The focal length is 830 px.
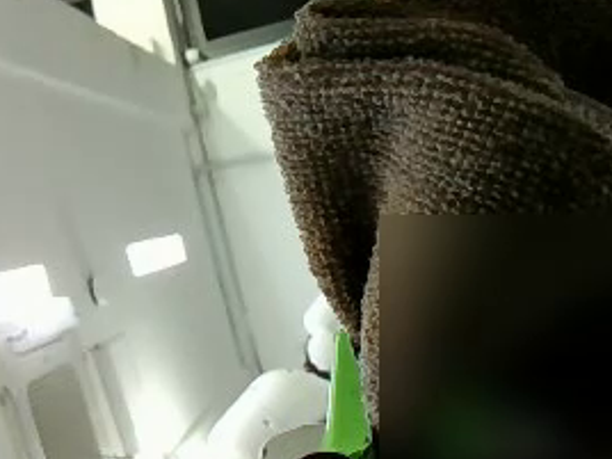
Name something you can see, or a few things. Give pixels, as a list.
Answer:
- cloth (487, 140)

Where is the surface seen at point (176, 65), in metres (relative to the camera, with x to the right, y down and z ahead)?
(-0.930, -1.155, 5.817)

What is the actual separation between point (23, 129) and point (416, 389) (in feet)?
12.06

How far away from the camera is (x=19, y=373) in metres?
3.00

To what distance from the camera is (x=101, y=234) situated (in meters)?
4.05

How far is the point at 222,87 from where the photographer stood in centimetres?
593.8

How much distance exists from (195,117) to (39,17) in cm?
214.7

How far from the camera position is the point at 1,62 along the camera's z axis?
11.195 ft

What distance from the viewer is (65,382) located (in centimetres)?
332.6

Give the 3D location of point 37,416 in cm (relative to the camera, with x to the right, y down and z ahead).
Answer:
(-102.7, 73.0, 304.2)

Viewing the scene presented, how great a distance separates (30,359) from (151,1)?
3.28 meters

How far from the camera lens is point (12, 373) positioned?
9.656ft

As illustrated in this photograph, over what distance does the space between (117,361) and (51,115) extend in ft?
3.94

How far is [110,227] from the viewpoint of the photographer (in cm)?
418.6

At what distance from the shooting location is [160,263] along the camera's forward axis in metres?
4.77
